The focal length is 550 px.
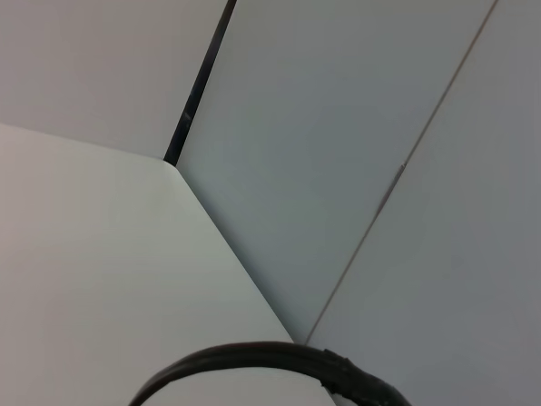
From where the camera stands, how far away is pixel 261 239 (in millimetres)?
624

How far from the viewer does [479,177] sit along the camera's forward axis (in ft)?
1.330

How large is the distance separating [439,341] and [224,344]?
18.5 centimetres

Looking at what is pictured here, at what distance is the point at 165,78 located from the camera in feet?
2.423

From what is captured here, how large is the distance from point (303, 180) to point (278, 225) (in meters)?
0.061

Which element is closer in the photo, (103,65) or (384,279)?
(384,279)

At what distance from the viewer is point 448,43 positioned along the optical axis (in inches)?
17.48

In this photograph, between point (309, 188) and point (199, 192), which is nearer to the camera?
point (309, 188)

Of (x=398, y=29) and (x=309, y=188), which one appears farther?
(x=309, y=188)

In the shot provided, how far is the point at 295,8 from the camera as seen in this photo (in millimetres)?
628

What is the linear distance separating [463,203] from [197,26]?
448 millimetres

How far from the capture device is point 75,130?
726 mm

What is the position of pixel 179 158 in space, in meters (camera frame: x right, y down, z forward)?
(-0.138, -0.067, 0.836)

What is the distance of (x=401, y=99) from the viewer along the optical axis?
0.477 m

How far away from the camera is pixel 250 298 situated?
0.575 metres

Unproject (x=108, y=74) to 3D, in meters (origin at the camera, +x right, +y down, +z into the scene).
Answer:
(-0.204, -0.161, 0.703)

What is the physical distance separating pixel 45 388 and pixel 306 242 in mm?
279

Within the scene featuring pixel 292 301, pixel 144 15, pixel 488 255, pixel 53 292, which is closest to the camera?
pixel 488 255

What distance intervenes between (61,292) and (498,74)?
0.380m

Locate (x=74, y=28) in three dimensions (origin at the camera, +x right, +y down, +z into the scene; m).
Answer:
(-0.228, -0.203, 0.654)

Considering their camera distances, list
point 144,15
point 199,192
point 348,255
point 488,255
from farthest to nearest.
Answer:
point 199,192, point 144,15, point 348,255, point 488,255

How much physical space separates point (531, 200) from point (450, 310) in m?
0.100

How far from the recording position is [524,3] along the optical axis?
0.395 metres
